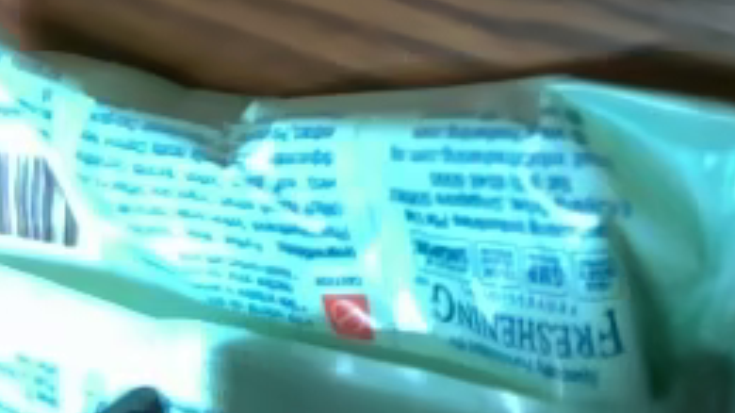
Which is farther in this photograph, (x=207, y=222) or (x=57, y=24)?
(x=57, y=24)

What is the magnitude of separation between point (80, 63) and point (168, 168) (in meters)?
0.032

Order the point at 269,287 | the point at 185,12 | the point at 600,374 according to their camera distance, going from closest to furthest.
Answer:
the point at 600,374 → the point at 269,287 → the point at 185,12

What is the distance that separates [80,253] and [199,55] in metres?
0.031

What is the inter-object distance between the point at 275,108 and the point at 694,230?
0.058 m

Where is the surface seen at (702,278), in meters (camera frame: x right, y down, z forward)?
(0.032, 0.007, 0.087)

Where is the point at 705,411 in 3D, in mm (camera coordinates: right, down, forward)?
(33, 20, 90)

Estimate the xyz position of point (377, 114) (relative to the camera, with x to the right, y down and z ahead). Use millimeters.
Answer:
(1, -11, 112)

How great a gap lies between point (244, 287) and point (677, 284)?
50 millimetres

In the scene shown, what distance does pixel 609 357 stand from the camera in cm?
8.7

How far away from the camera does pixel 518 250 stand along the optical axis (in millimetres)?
89

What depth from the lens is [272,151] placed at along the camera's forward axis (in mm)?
106

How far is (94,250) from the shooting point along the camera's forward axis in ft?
0.416

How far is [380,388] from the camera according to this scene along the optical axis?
101mm

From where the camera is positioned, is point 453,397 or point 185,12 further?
point 185,12

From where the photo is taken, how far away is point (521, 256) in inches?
3.49

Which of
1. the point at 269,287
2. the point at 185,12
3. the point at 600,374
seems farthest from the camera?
the point at 185,12

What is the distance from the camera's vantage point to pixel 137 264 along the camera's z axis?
12.2cm

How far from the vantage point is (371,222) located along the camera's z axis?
9.8cm

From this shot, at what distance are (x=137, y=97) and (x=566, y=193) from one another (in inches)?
2.56

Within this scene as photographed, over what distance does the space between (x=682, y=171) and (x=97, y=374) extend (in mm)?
83

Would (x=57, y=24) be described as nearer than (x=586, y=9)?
No

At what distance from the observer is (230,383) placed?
114mm
